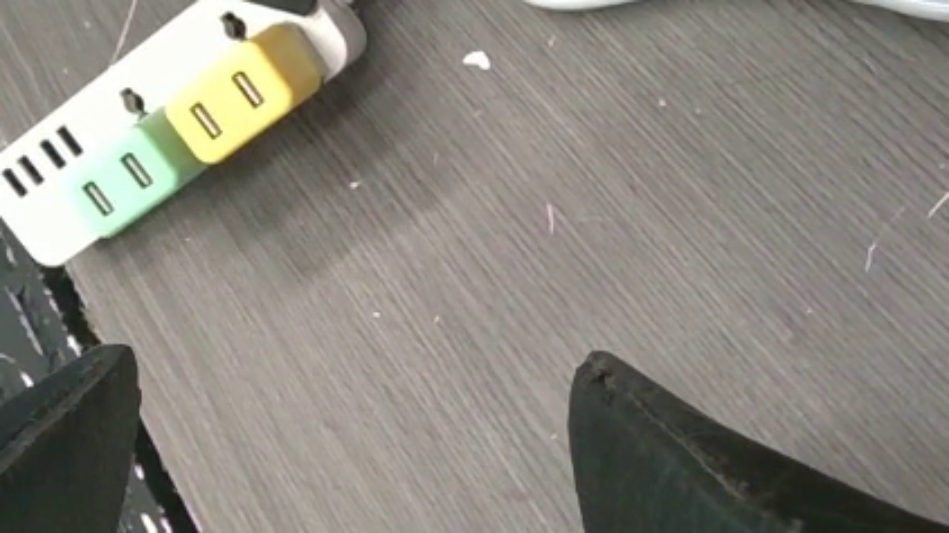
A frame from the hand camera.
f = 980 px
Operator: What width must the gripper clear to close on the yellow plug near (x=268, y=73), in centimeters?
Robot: About 2.8 centimeters.
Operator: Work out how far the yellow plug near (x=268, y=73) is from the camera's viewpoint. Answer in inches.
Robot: About 12.6 inches.
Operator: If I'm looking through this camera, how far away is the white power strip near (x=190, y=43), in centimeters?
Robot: About 33.8 centimeters.
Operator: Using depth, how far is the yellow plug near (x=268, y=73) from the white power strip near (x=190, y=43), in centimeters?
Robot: About 3.6 centimeters.
